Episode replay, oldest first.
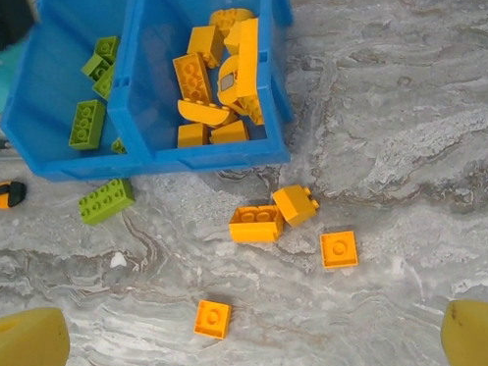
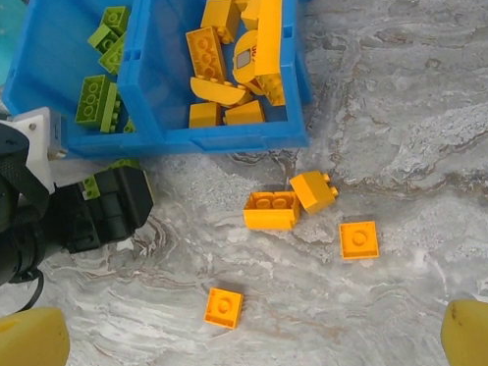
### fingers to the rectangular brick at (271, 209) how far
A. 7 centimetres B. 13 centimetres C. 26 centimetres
C.

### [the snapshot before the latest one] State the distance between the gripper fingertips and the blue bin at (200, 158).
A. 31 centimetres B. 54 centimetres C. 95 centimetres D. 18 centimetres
A.

